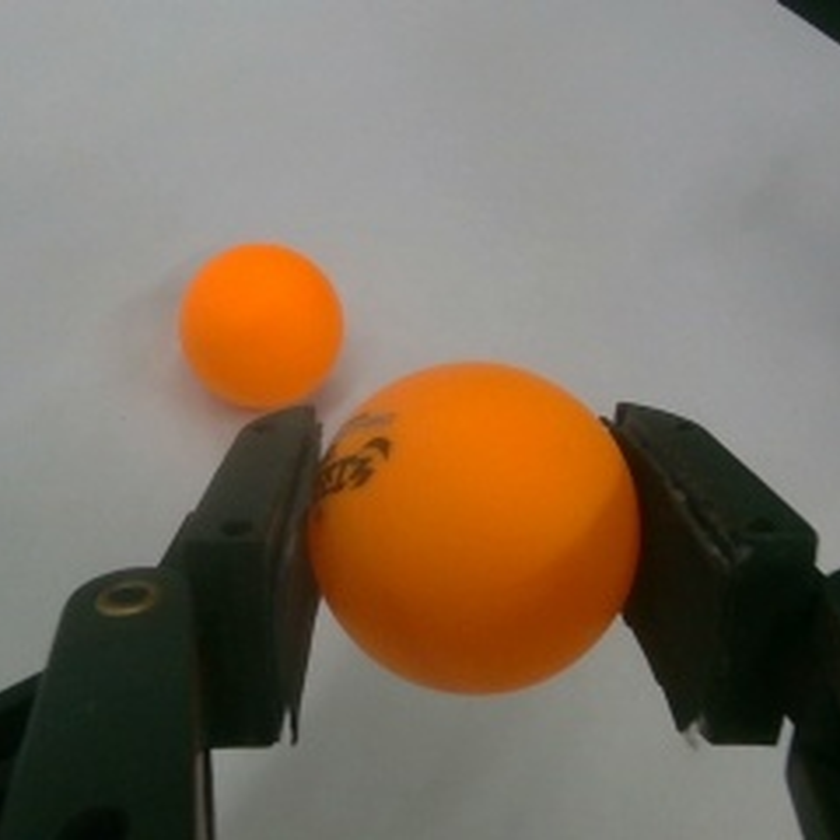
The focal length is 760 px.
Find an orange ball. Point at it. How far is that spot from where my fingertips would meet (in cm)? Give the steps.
Where the fingertips would meet: at (457, 470), depth ≈ 11.4 cm
Orange ball: at (477, 502), depth ≈ 6.8 cm
Forward = object depth − fingertip depth = 6.8 − 11.4 = -4.6 cm
Right of the fingertips ≈ -0.2 cm
Down from the fingertips ≈ 0.0 cm
Straight-line distance = √(forward² + right² + down²) = √((-4.6)² + (-0.2)² + 0.0²) = 4.6 cm
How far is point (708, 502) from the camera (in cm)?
7.3
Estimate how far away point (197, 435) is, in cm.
19.0
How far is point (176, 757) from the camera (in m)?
0.051
